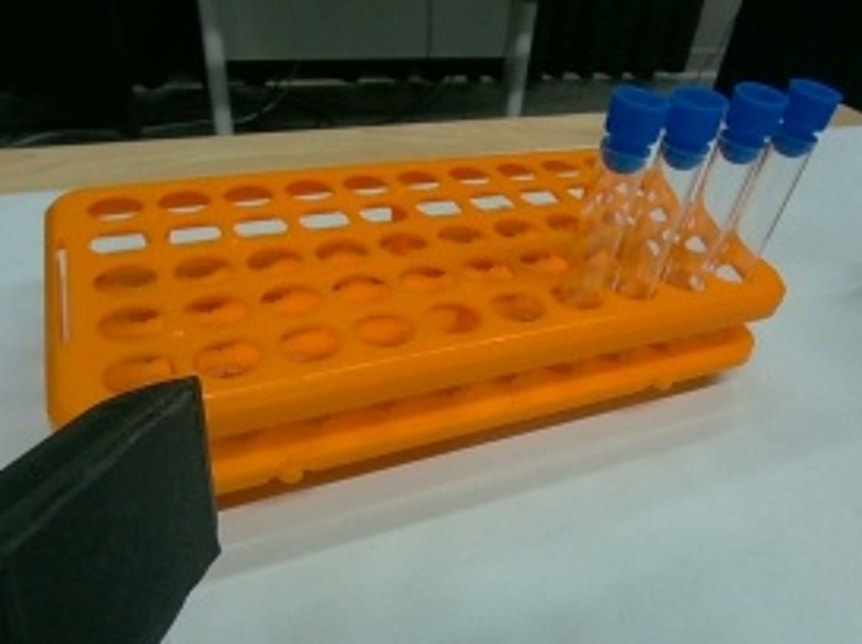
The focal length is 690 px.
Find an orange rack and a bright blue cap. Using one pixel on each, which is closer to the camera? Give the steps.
Orange rack: pixel (333, 288), depth ≈ 21.8 cm
Bright blue cap: pixel (639, 108), depth ≈ 18.2 cm
Compare the depths: 18.2 < 21.8
Closer to the camera: bright blue cap
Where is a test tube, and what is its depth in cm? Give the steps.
Position in the image: (699, 102)
Edge pixels: (633, 298), (703, 85)
Apparent size = √((703 - 633)² + (298 - 85)²) = 224 px
Physical size ≈ 6.9 cm
Depth = focal length · physical size / apparent size = 690 · 6.9 / 224 = 21.3 cm
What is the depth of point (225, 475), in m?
0.195
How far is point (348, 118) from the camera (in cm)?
194.6
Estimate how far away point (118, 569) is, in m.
0.068
